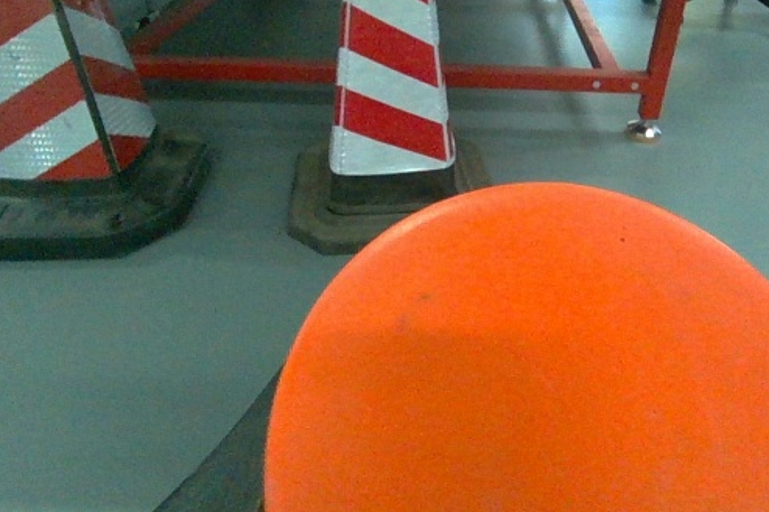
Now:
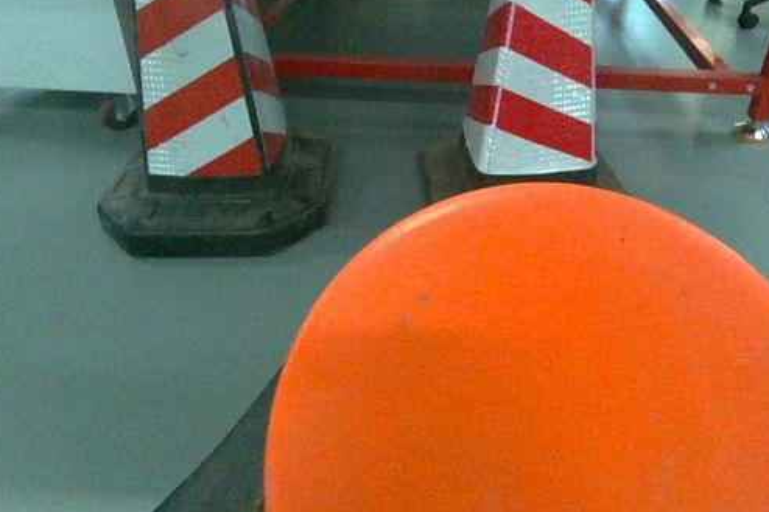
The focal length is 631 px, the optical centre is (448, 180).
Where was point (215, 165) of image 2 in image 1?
[62, 169]
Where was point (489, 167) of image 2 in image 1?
[341, 168]
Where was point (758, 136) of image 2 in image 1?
[650, 134]
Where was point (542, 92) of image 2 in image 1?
[388, 93]
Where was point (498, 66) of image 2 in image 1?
[340, 66]
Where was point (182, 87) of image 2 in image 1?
[20, 91]
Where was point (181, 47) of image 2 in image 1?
[14, 51]
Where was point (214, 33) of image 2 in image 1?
[46, 36]
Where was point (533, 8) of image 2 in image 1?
[366, 8]
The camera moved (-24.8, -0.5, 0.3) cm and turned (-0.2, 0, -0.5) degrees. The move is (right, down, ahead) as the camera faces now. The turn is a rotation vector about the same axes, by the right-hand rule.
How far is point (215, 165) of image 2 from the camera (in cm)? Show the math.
Match in image 1: (62, 169)
Lens distortion: small
Corrected for the turn = (62, 169) rotated by (0.2, 0, 0.5) degrees = (62, 163)
Parallax in x = 62 - 215 = -153 px
Pixels from centre = 62 - 448 = -386 px
Depth = (focal length * move right - pixels from centre * move ahead) / parallax = (631 * (-24.8) - (-386) * 0.3) / (-153) = (-15648.8 - (-115.8)) / (-153) = -15533 / (-153) = 101.5 cm
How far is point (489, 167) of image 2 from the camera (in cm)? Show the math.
Match in image 1: (341, 168)
Lens distortion: small
Corrected for the turn = (341, 168) rotated by (0.2, 0, 0.5) degrees = (341, 165)
Parallax in x = 341 - 489 = -148 px
Pixels from centre = 341 - 448 = -107 px
Depth = (focal length * move right - pixels from centre * move ahead) / parallax = (631 * (-24.8) - (-107) * 0.3) / (-148) = (-15648.8 - (-32.1)) / (-148) = -15616.7 / (-148) = 105.5 cm
